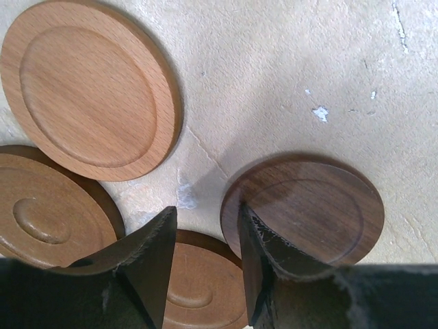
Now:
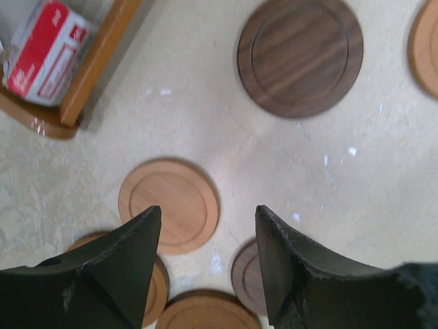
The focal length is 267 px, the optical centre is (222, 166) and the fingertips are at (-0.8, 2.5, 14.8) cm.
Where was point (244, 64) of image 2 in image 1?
out of view
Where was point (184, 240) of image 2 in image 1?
[127, 158]
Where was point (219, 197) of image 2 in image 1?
[177, 77]
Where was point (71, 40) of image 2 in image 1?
out of view
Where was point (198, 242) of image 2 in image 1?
[149, 161]
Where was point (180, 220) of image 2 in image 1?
[113, 123]
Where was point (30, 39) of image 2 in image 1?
out of view
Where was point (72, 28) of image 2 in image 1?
out of view
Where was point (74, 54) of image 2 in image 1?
out of view
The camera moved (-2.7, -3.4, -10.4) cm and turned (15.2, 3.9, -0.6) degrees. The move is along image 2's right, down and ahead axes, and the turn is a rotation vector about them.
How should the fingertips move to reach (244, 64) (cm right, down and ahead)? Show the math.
Same point in image 1: out of view, so can't triangulate
Depth by eye ≈ 19.7 cm
Right of the camera = (x − centre x) × depth / focal length = (244 − 222) × 19.7 / 267 = 1.6 cm
Down from the camera = (y − centre y) × depth / focal length = (64 − 166) × 19.7 / 267 = -7.5 cm
From the fingertips = (right, down, depth) − fingertips = (1.6, -7.5, 19.7) − (-0.8, 2.5, 14.8) = (2.4, -10.0, 4.9) cm
Between the fingers? no
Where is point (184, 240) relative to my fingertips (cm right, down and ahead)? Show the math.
Same point in image 1: (127, 158)
Lens distortion: small
Corrected for the turn = (127, 158) rotated by (-15.2, -3.9, 0.6) degrees = (103, 230)
Shift in x = 103 − 184 = -81 px
Pixels from centre = 103 − 222 = -119 px
Depth = (focal length × move right − pixels from centre × move ahead) / shift = (267 × (-2.7) − (-119) × (-10.4)) / (-81) = (-720.9 − 1237.6) / (-81) = -1958.5 / (-81) = 24.2 cm
Right of the camera = (x − centre x) × depth / focal length = (184 − 222) × 24.2 / 267 = -3.4 cm
Down from the camera = (y − centre y) × depth / focal length = (240 − 166) × 24.2 / 267 = 6.7 cm
From the fingertips = (right, down, depth) − fingertips = (-3.4, 6.7, 24.2) − (-0.8, 2.5, 14.8) = (-2.6, 4.2, 9.4) cm
Between the fingers? no
